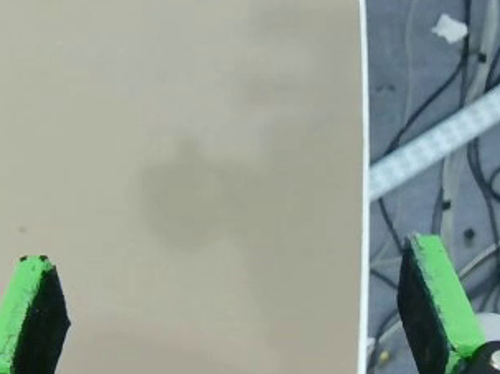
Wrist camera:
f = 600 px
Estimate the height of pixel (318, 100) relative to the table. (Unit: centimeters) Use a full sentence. Pixel (318, 100) is 0.0cm above the table.
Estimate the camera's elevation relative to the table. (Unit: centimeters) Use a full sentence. The lens's height over the table is 30.6cm.
